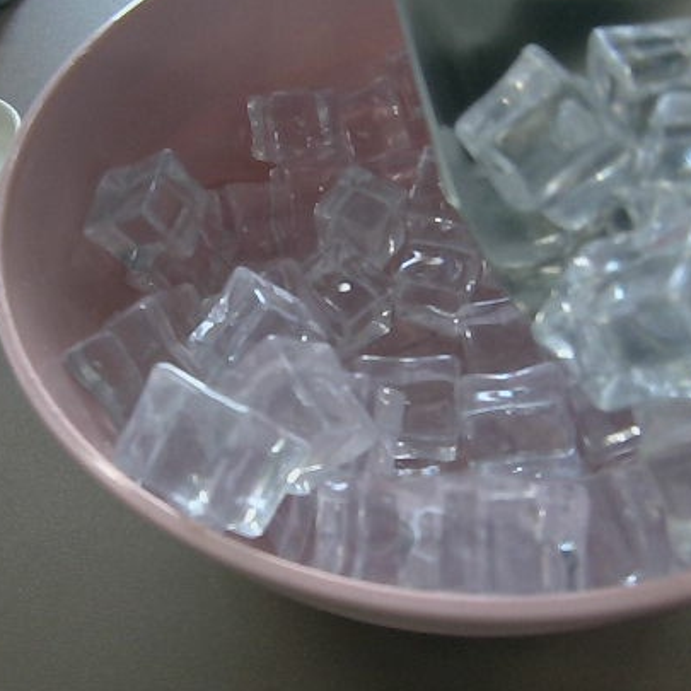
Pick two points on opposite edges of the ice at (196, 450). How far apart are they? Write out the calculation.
Physical size ≈ 3.6 cm
Opposite edges: (133, 414), (282, 498)
Size in pixels = sqrt((282 - 133)^2 + (498 - 414)^2) = 171 px
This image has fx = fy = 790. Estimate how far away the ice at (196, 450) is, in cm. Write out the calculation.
Distance from the camera = focal length * physical size / size in pixels = 790 * 3.6 / 171 = 16.6 cm
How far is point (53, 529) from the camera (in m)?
0.231
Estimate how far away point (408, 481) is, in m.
0.168
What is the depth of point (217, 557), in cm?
12.4
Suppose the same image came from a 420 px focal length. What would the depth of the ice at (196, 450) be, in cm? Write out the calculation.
Distance from the camera = focal length * physical size / size in pixels = 420 * 3.6 / 171 = 8.8 cm
